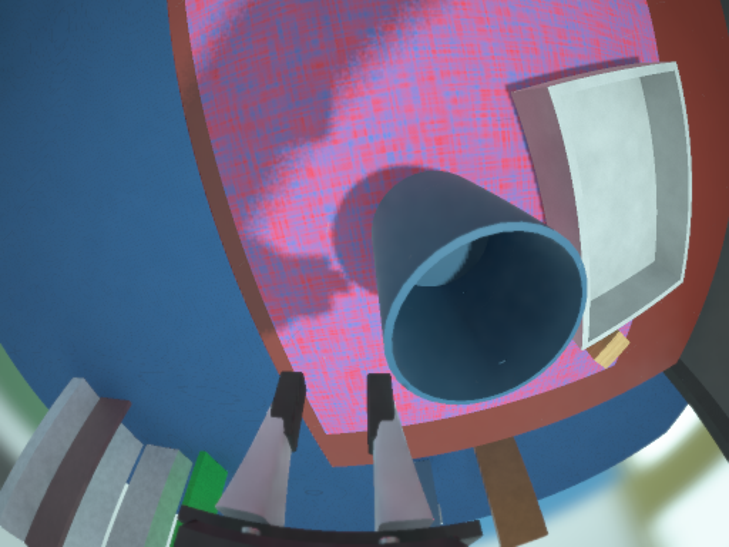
Query: Looking at this photo, what's the depth of the tray located at (615, 183)?
Result: About 0.177 m.
Query: Tell me the distance from the viewpoint to point (534, 121).
Result: About 0.148 m.
Query: Can you tell how far the mug located at (473, 292) is from the camera?
Result: About 0.191 m.
Query: Please give distance of the mug located at (473, 292) from the tray located at (615, 183).
Result: About 0.162 m.
Query: Depth estimate for point (628, 180), please.
Result: About 0.175 m.
